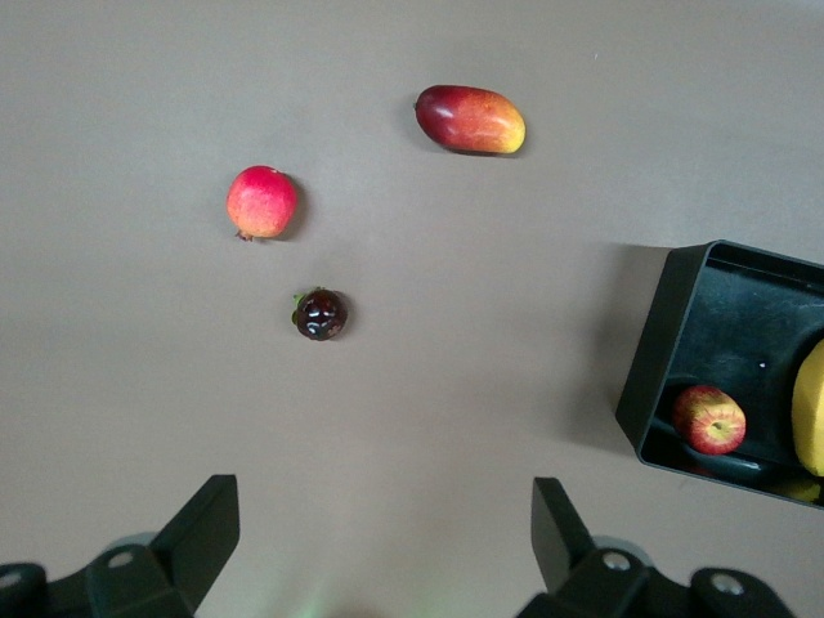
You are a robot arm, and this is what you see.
1. In a coordinate system for this image where y increases upward, would the small dark fruit at (322, 312) get a higher y value than the banana at (805, 412)?
Yes.
2. With pixel x increasing to the right, is the red-pink round fruit at (262, 200)'s x-coordinate minus the image centre's x positive or negative?
Negative.
3. An arrow drawn on the photo from the apple at (708, 417) to the red-pink round fruit at (262, 200) points which way horizontally, right or left?
Left.
4. Would a line sliding down from the top of the photo reach the red-pink round fruit at (262, 200) before the banana at (805, 412)?
Yes.
5. After a horizontal flip of the image, would the banana at (805, 412) sit on the left side of the small dark fruit at (322, 312)?
Yes.
